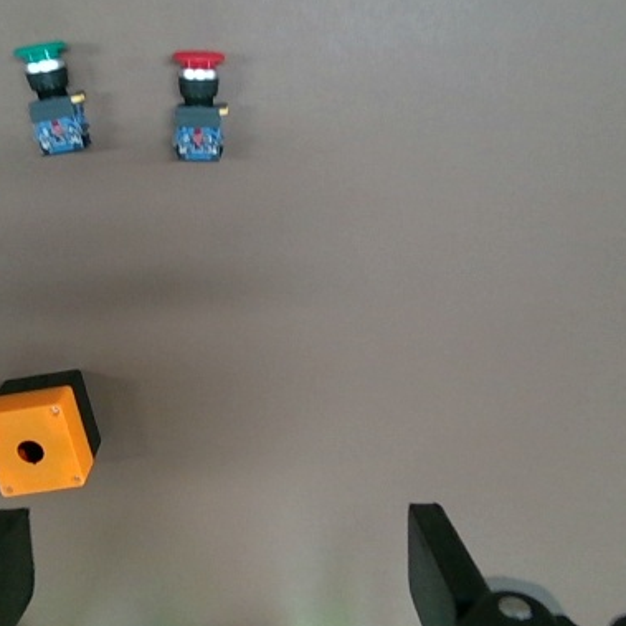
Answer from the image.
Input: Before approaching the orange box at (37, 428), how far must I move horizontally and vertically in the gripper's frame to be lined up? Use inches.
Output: left by 6.6 inches, then down by 3.8 inches
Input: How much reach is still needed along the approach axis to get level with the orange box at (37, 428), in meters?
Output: 0.340 meters
